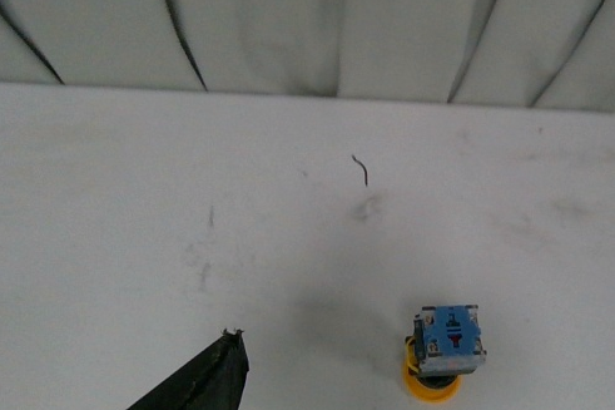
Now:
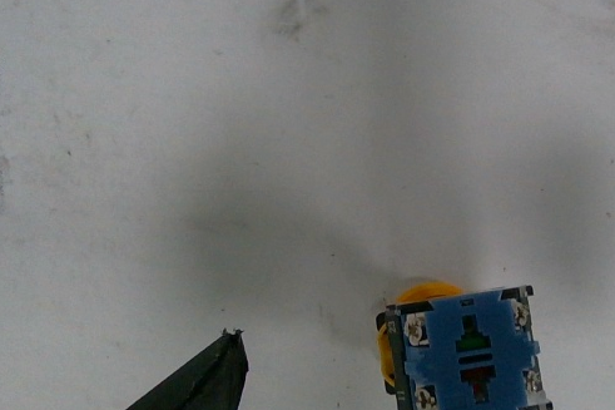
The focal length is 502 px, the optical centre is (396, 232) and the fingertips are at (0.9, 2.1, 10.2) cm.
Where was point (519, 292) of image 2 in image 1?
[473, 309]
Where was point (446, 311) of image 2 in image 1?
[442, 310]
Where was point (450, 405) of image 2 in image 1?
[443, 347]
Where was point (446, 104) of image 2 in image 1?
[440, 258]
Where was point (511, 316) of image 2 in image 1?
[469, 315]
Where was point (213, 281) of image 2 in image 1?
[309, 336]
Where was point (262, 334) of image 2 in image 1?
[333, 368]
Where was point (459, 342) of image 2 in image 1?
[447, 323]
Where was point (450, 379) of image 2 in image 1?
[443, 337]
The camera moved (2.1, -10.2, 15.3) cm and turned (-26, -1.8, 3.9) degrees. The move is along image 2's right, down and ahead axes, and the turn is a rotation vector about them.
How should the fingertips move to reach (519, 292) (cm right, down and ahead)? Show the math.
In image 1: (473, 309)
Lens distortion: small
With the camera's turn undone = (473, 309) rotated by (26, 1.8, -3.9) degrees = (490, 69)
Disparity in y = 69 - 292 = -223 px
Pixels from centre = 69 - 232 = -163 px
Depth = (focal length * move down - pixels from centre * move ahead) / disparity = (502 * (-10.2) - (-163) * 15.3) / (-223) = (-5120.4 - (-2493.9)) / (-223) = -2626.5 / (-223) = 11.8 cm
Right of the camera = (x - centre x) * depth / focal length = (519 - 396) * 11.8 / 502 = 2.9 cm
Down from the camera = (y - centre y) * depth / focal length = (292 - 232) * 11.8 / 502 = 1.4 cm
From the fingertips = (right, down, depth) - fingertips = (2.9, 1.4, 11.8) - (0.9, 2.1, 10.2) = (2.0, -0.7, 1.6) cm
Between the fingers? no
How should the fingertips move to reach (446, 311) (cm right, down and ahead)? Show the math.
In image 1: (442, 310)
Lens distortion: small
With the camera's turn undone = (442, 310) rotated by (26, 1.8, -3.9) degrees = (457, 73)
Disparity in y = 73 - 311 = -238 px
Pixels from centre = 73 - 232 = -159 px
Depth = (focal length * move down - pixels from centre * move ahead) / disparity = (502 * (-10.2) - (-159) * 15.3) / (-238) = (-5120.4 - (-2432.7)) / (-238) = -2687.7 / (-238) = 11.3 cm
Right of the camera = (x - centre x) * depth / focal length = (446 - 396) * 11.3 / 502 = 1.1 cm
Down from the camera = (y - centre y) * depth / focal length = (311 - 232) * 11.3 / 502 = 1.8 cm
From the fingertips = (right, down, depth) - fingertips = (1.1, 1.8, 11.3) - (0.9, 2.1, 10.2) = (0.2, -0.3, 1.1) cm
Between the fingers? maybe
